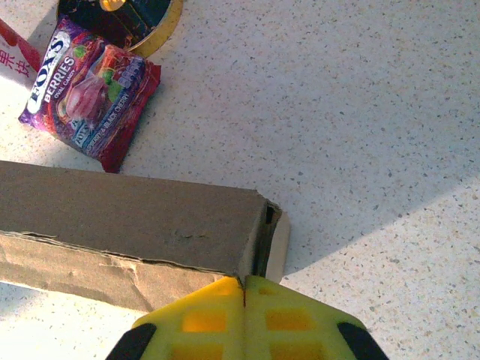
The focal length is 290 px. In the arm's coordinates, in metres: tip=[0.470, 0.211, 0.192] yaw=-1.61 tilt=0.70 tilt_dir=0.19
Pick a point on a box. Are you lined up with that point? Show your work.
Box: at (133, 243)
Spot straight below the gripper: (281, 263)
Error right in the picture ≈ -0.035 m
Error up in the picture ≈ 0.016 m
Picture right, in the arm's axes = (cos(yaw), sin(yaw)) = (cos(-1.61), sin(-1.61)) = (-0.039, -0.999)
Picture up, in the arm's axes = (-sin(yaw), cos(yaw)) = (0.999, -0.039)
Move = error right × picture right + error up × picture up = -0.035 × (-0.039, -0.999) + 0.016 × (0.999, -0.039) = (0.017, 0.034) m
Goal = tip + move = (0.470, 0.211) + (0.017, 0.034) = (0.487, 0.245) m
Length of the move = √(0.017² + 0.034²) = 0.038 m
Lined up (within 0.02 m)? 0.038 ≥ 0.02, so no
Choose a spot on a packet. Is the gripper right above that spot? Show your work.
Packet: at (92, 89)
Spot straight below the gripper: (281, 263)
Error right in the picture ≈ -0.178 m
Error up in the picture ≈ 0.168 m
Picture right, in the arm's axes = (cos(yaw), sin(yaw)) = (cos(-1.61), sin(-1.61)) = (-0.039, -0.999)
Picture up, in the arm's axes = (-sin(yaw), cos(yaw)) = (0.999, -0.039)
Move = error right × picture right + error up × picture up = -0.178 × (-0.039, -0.999) + 0.168 × (0.999, -0.039) = (0.175, 0.171) m
Goal = tip + move = (0.470, 0.211) + (0.175, 0.171) = (0.645, 0.382) m
Length of the move = √(0.175² + 0.171²) = 0.245 m
Lined up (within 0.02 m)? 0.245 ≥ 0.02, so no
